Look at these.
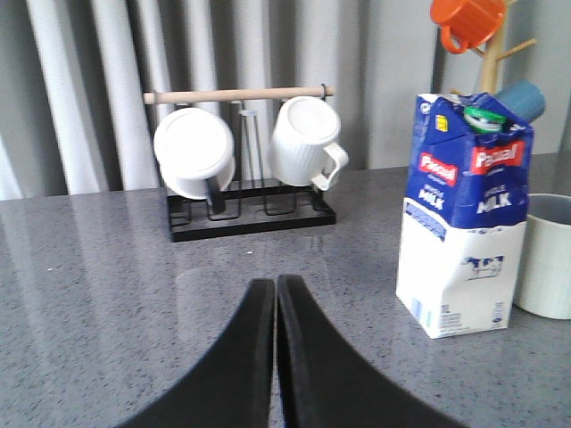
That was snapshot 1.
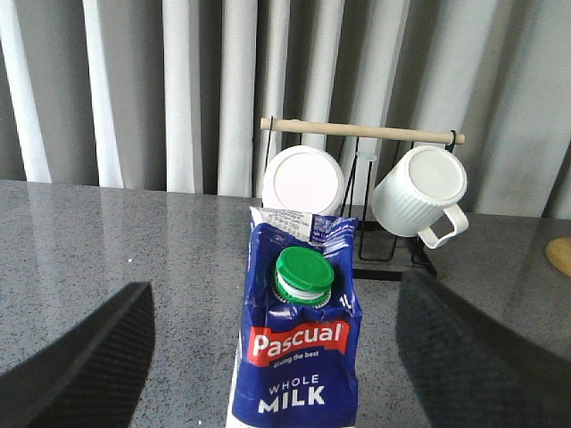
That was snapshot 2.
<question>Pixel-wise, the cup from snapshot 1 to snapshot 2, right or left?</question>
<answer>right</answer>
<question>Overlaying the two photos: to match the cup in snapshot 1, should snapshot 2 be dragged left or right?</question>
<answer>left</answer>
